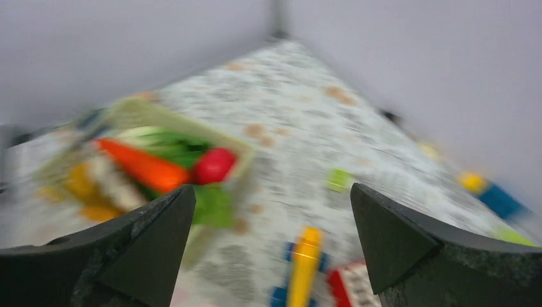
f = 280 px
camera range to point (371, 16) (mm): 497
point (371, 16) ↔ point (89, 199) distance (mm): 560
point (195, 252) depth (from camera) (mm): 399
